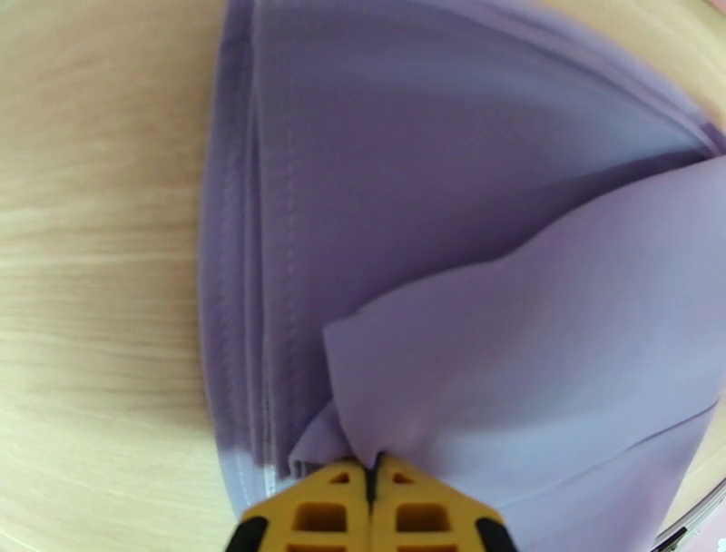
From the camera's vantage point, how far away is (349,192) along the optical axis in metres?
0.084

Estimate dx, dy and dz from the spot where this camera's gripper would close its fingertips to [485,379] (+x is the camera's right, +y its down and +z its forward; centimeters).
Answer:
(2.9, -2.3, 0.7)

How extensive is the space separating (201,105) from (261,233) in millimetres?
34

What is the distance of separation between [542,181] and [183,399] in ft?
0.373

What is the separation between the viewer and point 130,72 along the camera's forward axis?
66mm

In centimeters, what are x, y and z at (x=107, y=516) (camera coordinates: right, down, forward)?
(-10.7, 9.5, 10.3)

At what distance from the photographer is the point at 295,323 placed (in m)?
0.090

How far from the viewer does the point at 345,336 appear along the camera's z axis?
3.59 inches

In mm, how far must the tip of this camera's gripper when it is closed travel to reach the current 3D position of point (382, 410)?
17

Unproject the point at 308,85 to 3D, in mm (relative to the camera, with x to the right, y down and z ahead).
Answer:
(-13, -44, 76)

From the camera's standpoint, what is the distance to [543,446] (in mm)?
110

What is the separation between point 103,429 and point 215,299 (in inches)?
2.55

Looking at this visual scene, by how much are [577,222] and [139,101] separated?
0.385 ft

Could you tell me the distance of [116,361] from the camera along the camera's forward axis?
0.086 meters

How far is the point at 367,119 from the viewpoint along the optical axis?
8.0cm

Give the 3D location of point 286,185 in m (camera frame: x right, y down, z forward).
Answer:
(-0.018, -0.022, 0.081)

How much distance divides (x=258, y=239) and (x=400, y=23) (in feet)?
0.203

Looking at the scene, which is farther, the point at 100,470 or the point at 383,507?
the point at 100,470

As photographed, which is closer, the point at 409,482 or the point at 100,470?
the point at 409,482

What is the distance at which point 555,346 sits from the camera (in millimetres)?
100

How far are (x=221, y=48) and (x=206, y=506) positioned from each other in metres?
0.137

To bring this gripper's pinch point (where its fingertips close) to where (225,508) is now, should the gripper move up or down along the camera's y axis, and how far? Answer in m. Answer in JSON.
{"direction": "down", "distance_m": 0.029}

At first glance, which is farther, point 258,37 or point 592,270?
point 592,270

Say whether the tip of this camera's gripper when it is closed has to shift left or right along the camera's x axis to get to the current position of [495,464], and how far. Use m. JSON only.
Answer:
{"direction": "right", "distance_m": 0.038}

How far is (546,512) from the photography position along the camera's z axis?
5.31 inches
